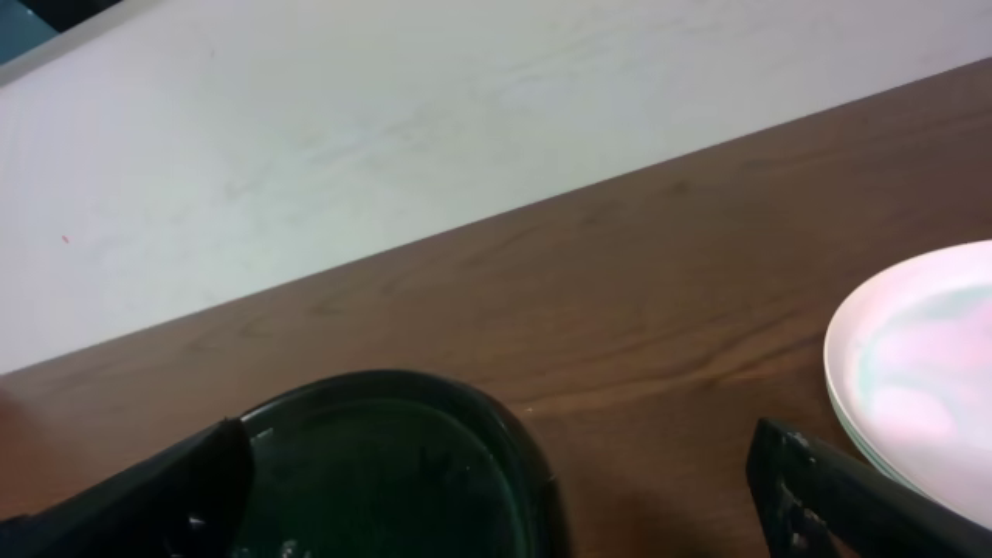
What is the depth gap between the gripper fingertips and the white plate located at <907, 349>, along the approach direction only?
a: 14.9 cm
b: 7.3 cm
a
How big is the sideways gap from the hand to the white plate located at <907, 349>, and which way?
a: right: 21.5 cm
b: left: 21.5 cm
a
